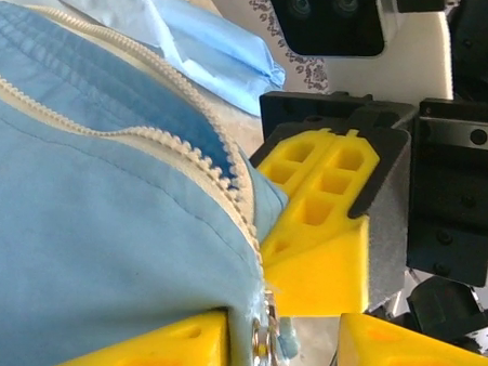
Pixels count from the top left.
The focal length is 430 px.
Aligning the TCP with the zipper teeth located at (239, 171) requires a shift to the left.
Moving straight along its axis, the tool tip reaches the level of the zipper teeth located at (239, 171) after 31 mm.
